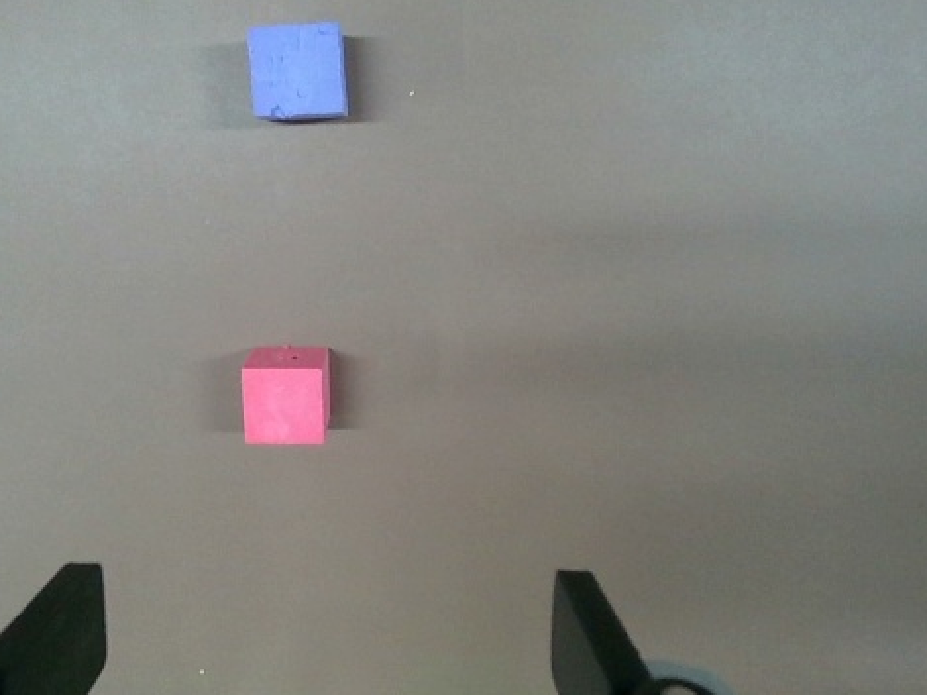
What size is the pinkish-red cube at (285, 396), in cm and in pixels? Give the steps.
Actual size ≈ 7.6 cm
Endpoints: (285, 346), (285, 444)
Size in pixels = 444 - 346 = 98 px
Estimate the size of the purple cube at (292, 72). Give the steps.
Actual size ≈ 6.5 cm
Endpoints: (250, 75), (346, 69)
Size in pixels = √((346 - 250)² + (75 - 69)²) = 96 px
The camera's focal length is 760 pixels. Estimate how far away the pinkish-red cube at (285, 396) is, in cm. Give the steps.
Depth = focal length · actual size / size in pixels = 760 · 7.6 / 98 = 58.9 cm
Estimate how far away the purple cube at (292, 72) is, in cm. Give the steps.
Depth = focal length · actual size / size in pixels = 760 · 6.5 / 96 = 51.5 cm
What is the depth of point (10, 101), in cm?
57.3
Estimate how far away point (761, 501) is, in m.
0.64
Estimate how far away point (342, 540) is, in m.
0.65
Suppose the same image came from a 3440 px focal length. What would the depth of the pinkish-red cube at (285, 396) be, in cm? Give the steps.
Depth = focal length · actual size / size in pixels = 3440 · 7.6 / 98 = 266.8 cm
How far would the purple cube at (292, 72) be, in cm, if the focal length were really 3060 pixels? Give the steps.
Depth = focal length · actual size / size in pixels = 3060 · 6.5 / 96 = 207.2 cm
